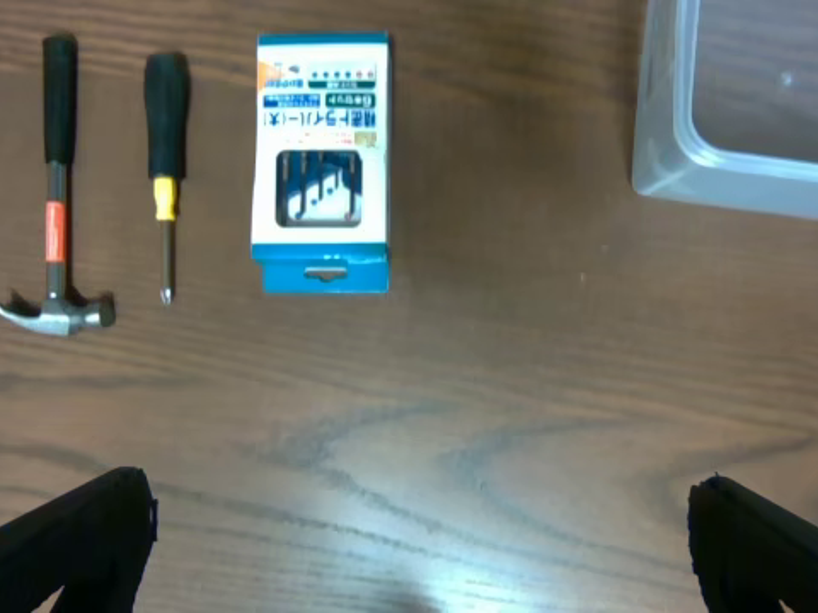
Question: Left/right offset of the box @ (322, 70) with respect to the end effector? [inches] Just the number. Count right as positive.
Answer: -2.3

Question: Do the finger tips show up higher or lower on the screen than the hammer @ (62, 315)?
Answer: Lower.

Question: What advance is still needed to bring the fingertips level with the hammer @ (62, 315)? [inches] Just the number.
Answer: 8.4

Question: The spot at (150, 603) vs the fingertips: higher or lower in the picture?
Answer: Lower.

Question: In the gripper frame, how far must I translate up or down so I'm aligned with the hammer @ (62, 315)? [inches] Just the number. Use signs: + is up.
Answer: -2.9

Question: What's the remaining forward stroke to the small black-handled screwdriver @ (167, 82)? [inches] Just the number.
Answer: 11.1

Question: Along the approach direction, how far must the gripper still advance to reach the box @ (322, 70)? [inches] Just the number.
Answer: 10.7

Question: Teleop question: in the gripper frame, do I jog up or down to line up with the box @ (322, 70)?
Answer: up

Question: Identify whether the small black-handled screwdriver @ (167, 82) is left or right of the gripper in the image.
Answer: left

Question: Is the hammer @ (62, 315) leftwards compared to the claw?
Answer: Yes.

